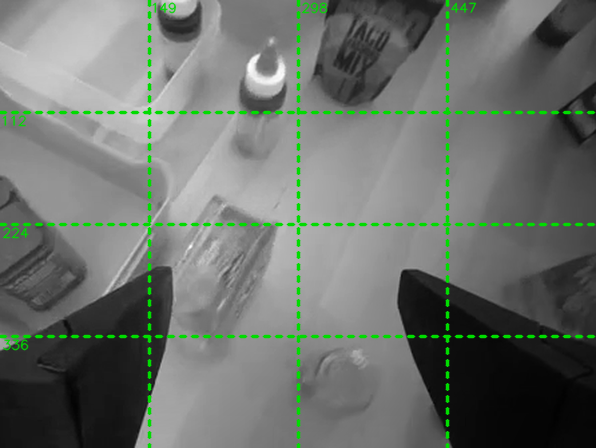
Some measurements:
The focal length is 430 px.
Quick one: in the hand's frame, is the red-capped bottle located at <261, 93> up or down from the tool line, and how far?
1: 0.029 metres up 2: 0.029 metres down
1: 0.029 metres up
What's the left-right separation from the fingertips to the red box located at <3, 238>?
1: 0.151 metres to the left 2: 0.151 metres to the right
1: 0.151 metres to the left
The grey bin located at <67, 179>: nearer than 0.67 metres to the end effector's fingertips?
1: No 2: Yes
2: Yes
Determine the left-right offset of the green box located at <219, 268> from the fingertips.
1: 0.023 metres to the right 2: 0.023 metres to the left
2: 0.023 metres to the left
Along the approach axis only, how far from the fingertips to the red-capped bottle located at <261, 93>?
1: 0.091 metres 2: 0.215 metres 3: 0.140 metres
2: 0.215 metres
